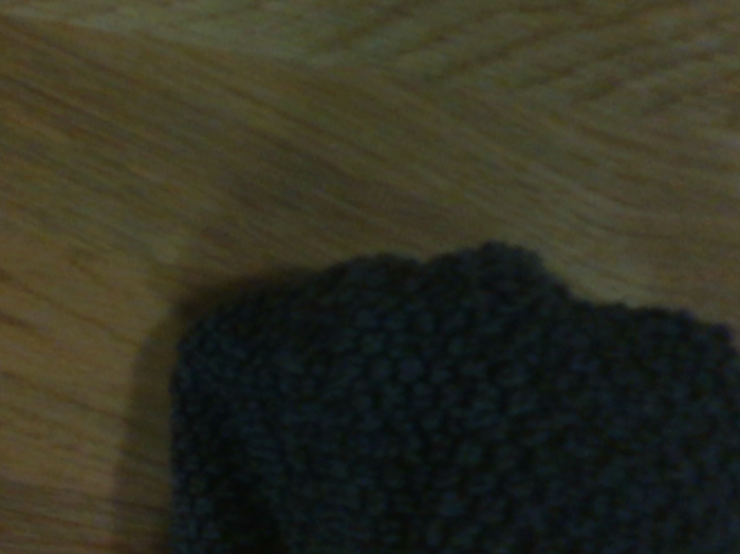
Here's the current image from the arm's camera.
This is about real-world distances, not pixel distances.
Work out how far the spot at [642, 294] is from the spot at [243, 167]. Approximately 8.5 centimeters.
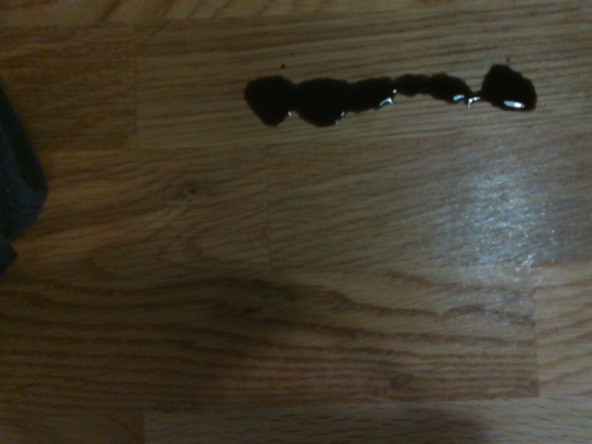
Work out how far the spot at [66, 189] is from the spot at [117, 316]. Approximately 5.1 centimeters.
